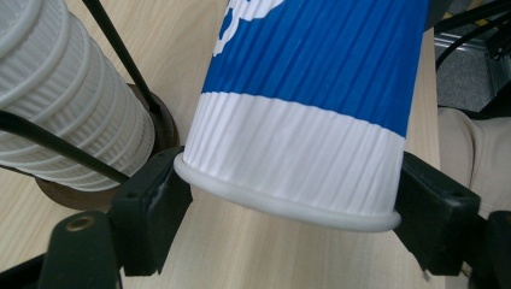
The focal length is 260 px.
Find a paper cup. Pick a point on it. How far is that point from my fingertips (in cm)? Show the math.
Where the fingertips would meet: pixel (278, 161), depth ≈ 11.4 cm
Paper cup: pixel (295, 143), depth ≈ 6.1 cm
Forward = object depth − fingertip depth = 6.1 − 11.4 = -5.3 cm
Right of the fingertips ≈ 0.0 cm
Down from the fingertips ≈ -0.8 cm
Straight-line distance = √(forward² + right² + down²) = √((-5.3)² + 0.0² + (-0.8)²) = 5.4 cm
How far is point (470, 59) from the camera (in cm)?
113.7
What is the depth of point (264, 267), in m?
0.184
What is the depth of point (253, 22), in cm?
6.3
